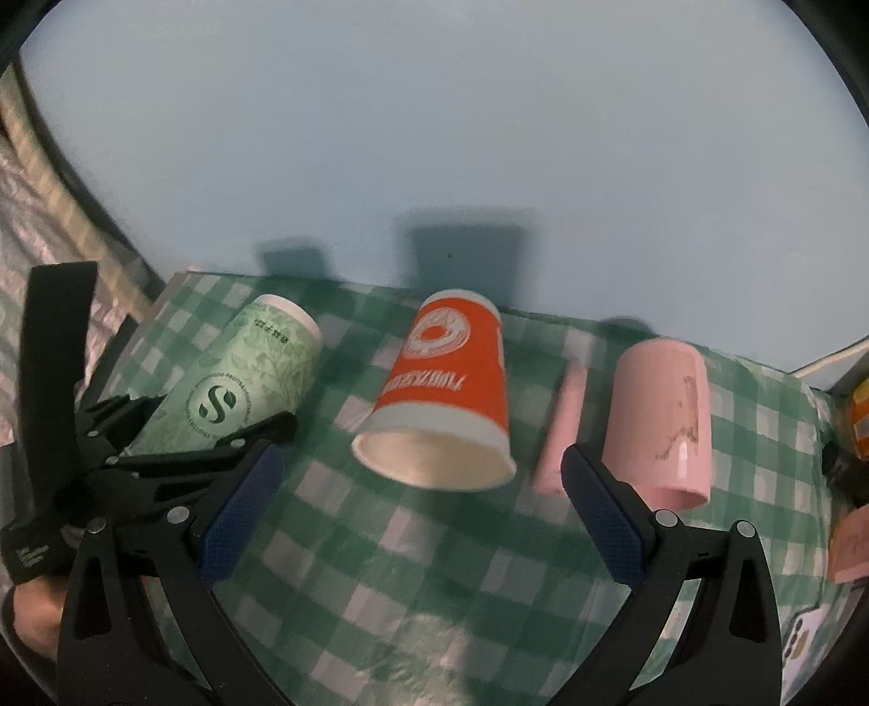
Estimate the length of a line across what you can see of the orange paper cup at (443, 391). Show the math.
Real size ~ 6.7 cm
Opposite edges: (378, 398), (505, 385)
Apparent size = sqrt((505 - 378)**2 + (398 - 385)**2) = 128 px
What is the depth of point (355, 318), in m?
0.286
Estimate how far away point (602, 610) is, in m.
0.141
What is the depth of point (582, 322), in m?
0.253
